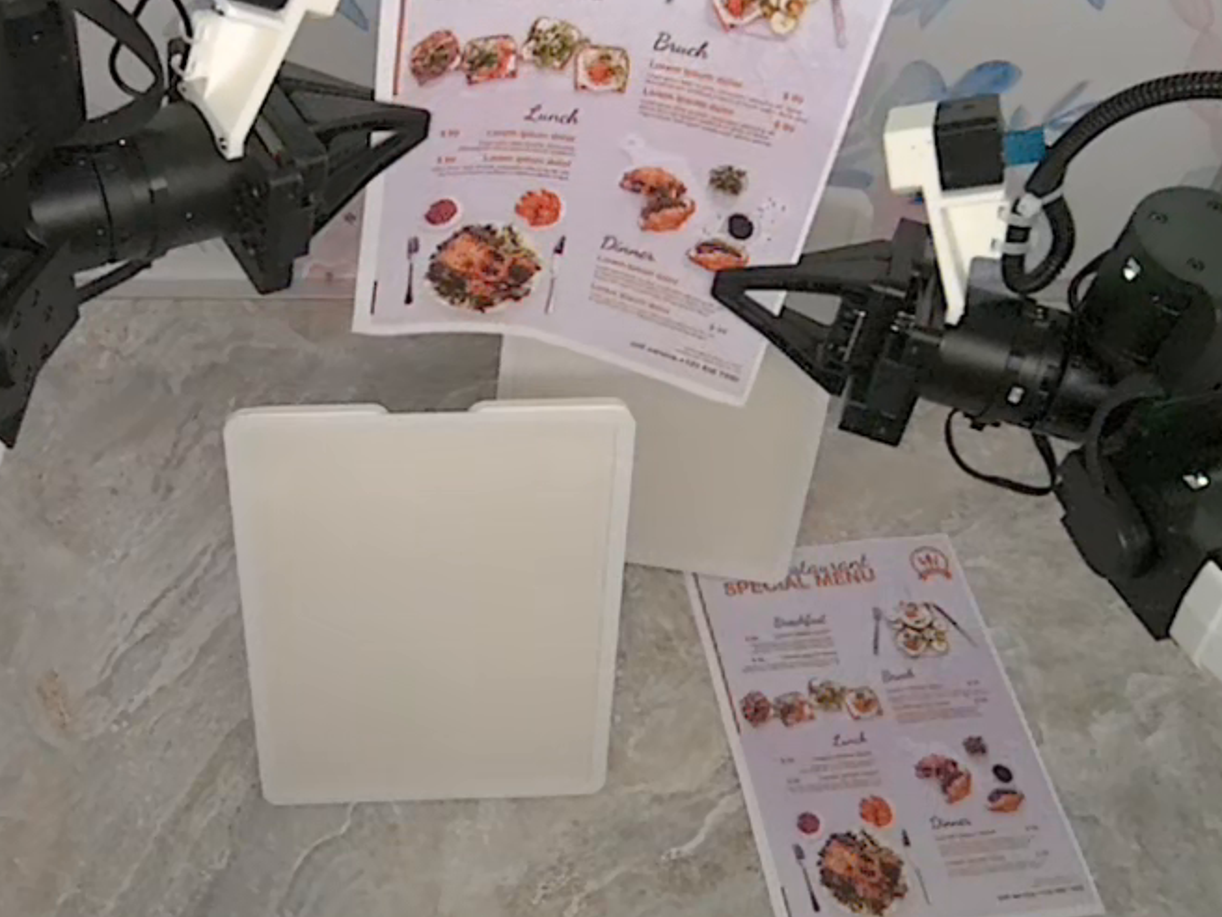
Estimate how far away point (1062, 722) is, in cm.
97.7
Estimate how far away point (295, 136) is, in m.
0.54
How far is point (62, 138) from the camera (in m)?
0.51
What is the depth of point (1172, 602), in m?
0.56
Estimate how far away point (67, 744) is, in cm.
96.0
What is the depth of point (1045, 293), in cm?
63.0
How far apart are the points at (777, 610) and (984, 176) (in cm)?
50.6
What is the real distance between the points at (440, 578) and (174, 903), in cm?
28.0
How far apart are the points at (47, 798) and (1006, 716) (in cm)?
66.6
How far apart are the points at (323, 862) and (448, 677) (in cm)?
15.7
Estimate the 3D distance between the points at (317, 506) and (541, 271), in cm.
20.1
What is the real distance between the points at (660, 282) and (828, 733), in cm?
43.8
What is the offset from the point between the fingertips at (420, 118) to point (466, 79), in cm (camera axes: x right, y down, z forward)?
2.1, -1.5, -1.0
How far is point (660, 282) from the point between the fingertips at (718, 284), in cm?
2.9
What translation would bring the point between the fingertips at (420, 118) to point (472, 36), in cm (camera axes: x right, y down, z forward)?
2.3, -3.0, -2.4
